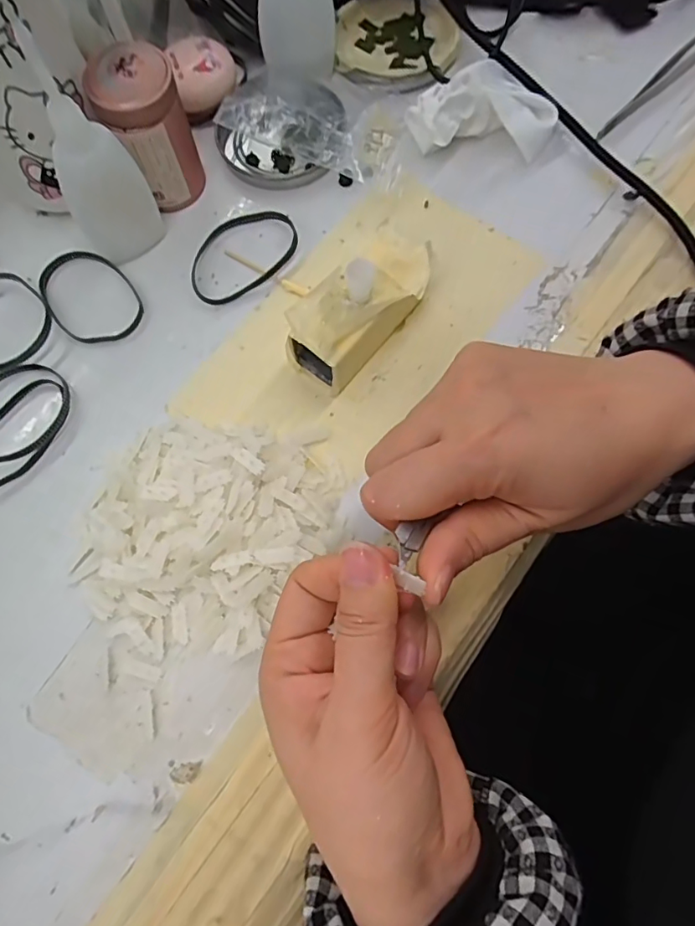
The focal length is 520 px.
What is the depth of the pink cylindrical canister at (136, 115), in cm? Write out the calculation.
Endpoints: (115, 42), (172, 212)
Actual span: about 9.9 cm
Span in pixels = sqrt((172 - 115)^2 + (212 - 42)^2) = 179 px
Depth = focal length * actual span / span in pixels = 520 * 9.9 / 179 = 28.8 cm
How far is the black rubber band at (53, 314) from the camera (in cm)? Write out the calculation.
Endpoints: (40, 297), (141, 297)
Actual span: about 5.8 cm
Span in pixels = 141 - 40 = 101 px
Depth = focal length * actual span / span in pixels = 520 * 5.8 / 101 = 29.9 cm
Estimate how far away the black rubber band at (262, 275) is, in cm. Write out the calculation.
Endpoints: (191, 286), (293, 223)
Actual span: about 7.0 cm
Span in pixels = sqrt((293 - 191)^2 + (286 - 223)^2) = 120 px
Depth = focal length * actual span / span in pixels = 520 * 7.0 / 120 = 30.3 cm
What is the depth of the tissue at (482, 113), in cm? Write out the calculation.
Endpoints: (408, 109), (557, 121)
Actual span: about 8.9 cm
Span in pixels = sqrt((557 - 408)^2 + (121 - 109)^2) = 149 px
Depth = focal length * actual span / span in pixels = 520 * 8.9 / 149 = 31.1 cm
